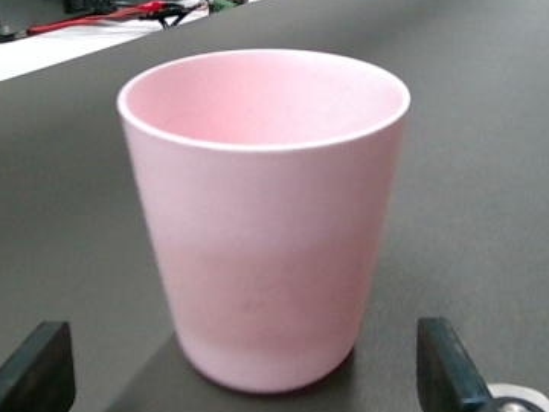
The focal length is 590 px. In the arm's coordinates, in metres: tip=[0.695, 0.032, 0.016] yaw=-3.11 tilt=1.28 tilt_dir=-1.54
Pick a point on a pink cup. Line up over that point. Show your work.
Pink cup: at (264, 215)
Going straight down, the gripper lands at: (248, 359)
Offset right in the image ≈ 0.007 m
Offset up in the image ≈ -0.010 m (as if seen from straight overhead; perspective puts the point's pixel above the landing spot)
Image right, in the arm's axes = (cos(yaw), sin(yaw)) = (cos(-3.11), sin(-3.11)) = (-1.000, -0.032)
Image up, in the arm's axes = (-sin(yaw), cos(yaw)) = (0.032, -1.000)
Move = offset right · image right + offset up · image up = 0.007 · (-1.000, -0.032) + (-0.010) · (0.032, -1.000) = (-0.007, 0.010) m
Goal = tip + move = (0.695, 0.032) + (-0.007, 0.010) = (0.688, 0.042) m
Length of the move = √((-0.007)² + 0.010²) = 0.012 m
Lined up to begin with (within 0.02 m)? 0.012 < 0.02, so yes
